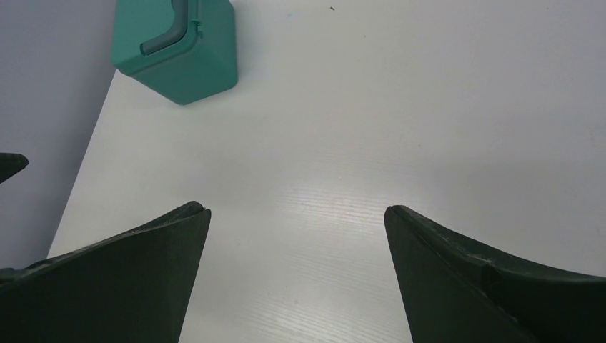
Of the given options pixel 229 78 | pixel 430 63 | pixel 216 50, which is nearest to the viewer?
pixel 430 63

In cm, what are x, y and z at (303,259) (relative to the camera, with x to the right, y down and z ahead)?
(0.4, 12.8, 44.3)

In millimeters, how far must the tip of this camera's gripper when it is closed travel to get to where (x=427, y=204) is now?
305

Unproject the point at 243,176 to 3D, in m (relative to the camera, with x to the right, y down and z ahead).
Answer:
(-0.096, 0.010, 0.518)

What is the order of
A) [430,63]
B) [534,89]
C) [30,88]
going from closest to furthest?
[534,89], [430,63], [30,88]

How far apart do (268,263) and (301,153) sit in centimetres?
17.6

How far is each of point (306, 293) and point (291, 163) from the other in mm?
193

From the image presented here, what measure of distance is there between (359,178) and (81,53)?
0.714 metres

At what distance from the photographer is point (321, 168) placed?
471mm

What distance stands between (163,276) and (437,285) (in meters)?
0.088

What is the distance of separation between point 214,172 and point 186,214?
0.433 meters

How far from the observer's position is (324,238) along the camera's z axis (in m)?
0.440

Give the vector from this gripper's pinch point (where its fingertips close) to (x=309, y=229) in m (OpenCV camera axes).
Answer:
(0.015, 0.069, 0.303)

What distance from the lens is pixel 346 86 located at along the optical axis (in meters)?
0.493

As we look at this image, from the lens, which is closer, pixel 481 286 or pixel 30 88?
pixel 481 286

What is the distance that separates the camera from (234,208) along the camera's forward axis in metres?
0.508

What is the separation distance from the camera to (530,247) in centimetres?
35.0

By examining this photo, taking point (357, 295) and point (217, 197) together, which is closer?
point (357, 295)

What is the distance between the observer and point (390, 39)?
48.6 cm

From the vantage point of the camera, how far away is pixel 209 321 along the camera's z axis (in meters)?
0.470

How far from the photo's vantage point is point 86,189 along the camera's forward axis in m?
0.654

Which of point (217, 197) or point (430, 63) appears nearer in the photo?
point (430, 63)

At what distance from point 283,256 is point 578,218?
1.191 feet

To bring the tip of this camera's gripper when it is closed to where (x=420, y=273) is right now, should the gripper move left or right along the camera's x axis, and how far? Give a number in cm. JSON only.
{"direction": "right", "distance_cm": 4.4}

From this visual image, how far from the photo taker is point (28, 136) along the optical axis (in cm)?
64.0

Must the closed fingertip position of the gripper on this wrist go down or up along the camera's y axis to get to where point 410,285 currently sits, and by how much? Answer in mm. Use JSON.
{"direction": "down", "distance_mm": 26}

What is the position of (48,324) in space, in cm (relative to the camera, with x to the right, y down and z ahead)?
(-4.8, 2.9, 5.8)
